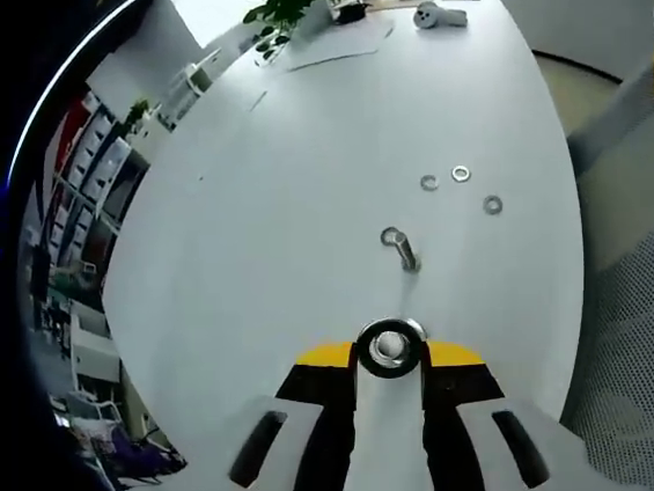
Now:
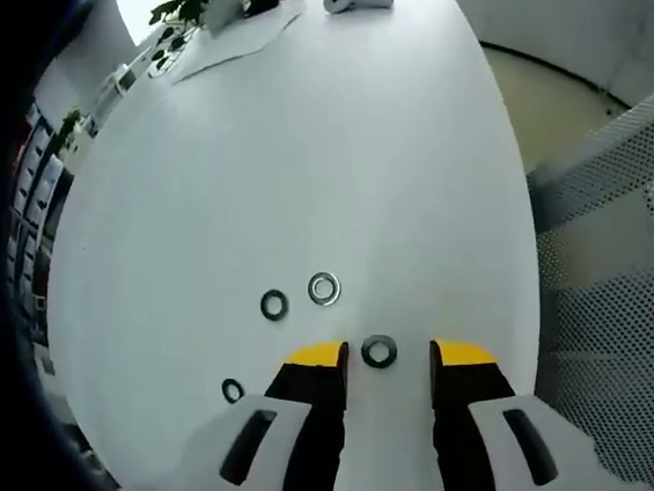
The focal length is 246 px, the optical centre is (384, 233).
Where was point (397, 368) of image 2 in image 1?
[503, 215]
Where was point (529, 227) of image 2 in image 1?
[567, 158]
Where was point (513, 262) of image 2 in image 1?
[559, 172]
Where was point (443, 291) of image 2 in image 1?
[524, 179]
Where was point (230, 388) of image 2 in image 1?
[388, 236]
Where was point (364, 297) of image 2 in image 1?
[482, 179]
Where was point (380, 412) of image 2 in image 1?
[494, 242]
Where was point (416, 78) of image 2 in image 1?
[496, 79]
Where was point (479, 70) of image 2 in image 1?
[535, 76]
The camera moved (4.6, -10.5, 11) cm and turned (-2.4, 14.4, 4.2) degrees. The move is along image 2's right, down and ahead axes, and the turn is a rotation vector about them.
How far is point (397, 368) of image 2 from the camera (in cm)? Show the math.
Match in image 1: (503, 215)
Lens distortion: too large to triangulate
Estimated depth ≈ 11.9 cm
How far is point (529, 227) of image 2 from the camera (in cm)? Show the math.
Match in image 1: (567, 158)
Lens distortion: too large to triangulate
Estimated depth ≈ 14.6 cm
